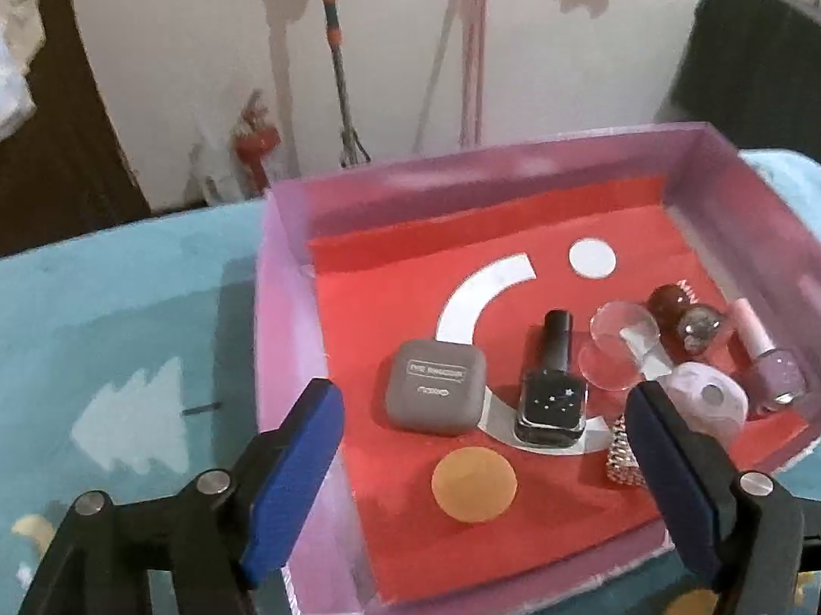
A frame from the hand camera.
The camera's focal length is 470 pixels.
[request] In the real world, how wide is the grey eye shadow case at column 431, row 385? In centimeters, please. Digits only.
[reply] 5.0
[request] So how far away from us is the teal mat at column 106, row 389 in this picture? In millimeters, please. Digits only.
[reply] 217
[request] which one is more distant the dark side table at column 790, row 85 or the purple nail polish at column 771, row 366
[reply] dark side table
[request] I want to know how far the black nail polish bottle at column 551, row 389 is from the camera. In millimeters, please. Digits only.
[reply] 223
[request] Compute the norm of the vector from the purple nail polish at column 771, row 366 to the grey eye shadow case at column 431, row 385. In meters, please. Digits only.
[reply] 0.195
